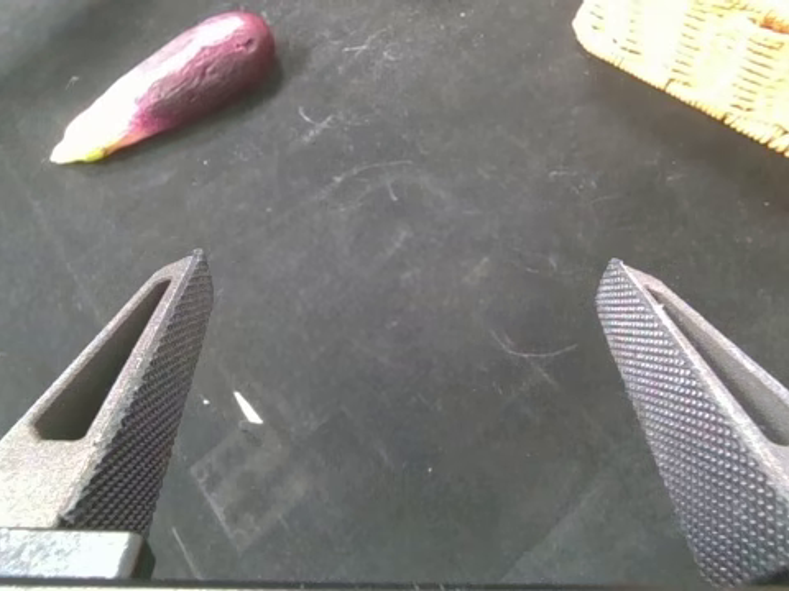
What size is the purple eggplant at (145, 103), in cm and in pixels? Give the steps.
True size ≈ 17.1 cm
Edge pixels: (51, 160), (269, 30)
Size in pixels = √((269 − 51)² + (160 − 30)²) = 254 px
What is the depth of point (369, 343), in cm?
26.2
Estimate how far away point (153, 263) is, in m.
0.32
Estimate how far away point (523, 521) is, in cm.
21.8
